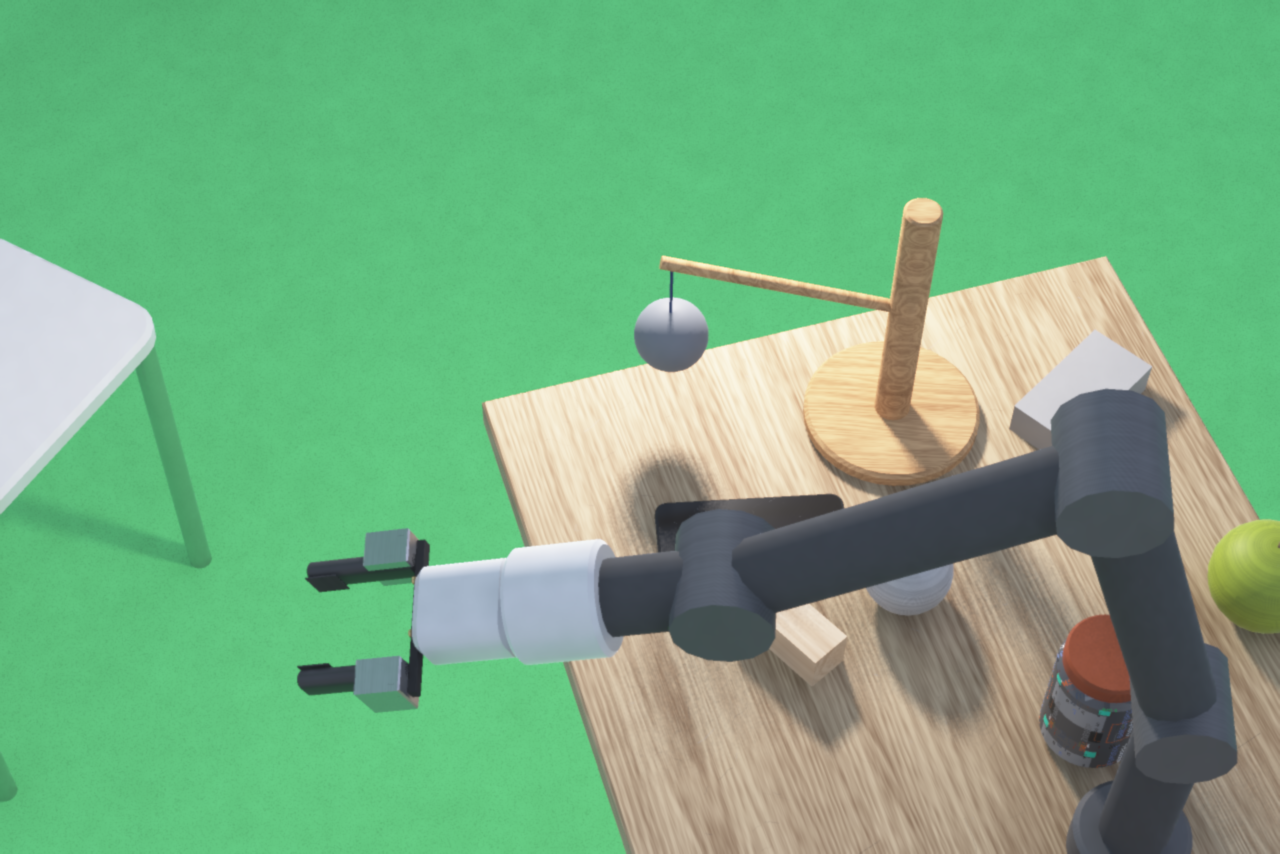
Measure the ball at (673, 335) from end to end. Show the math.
Physical size ≈ 5.6 cm
Edge pixels: (634, 335), (708, 335)
Size in the image = 708 - 634 = 74 px
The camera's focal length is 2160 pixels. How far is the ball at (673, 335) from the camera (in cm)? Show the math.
Depth = focal length * physical size / size in the image = 2160 * 5.6 / 74 = 163.5 cm
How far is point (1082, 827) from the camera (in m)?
1.46
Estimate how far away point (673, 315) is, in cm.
161.6
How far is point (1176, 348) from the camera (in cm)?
297.6
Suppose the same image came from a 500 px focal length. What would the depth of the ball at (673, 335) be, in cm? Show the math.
Depth = focal length * physical size / size in the image = 500 * 5.6 / 74 = 37.8 cm
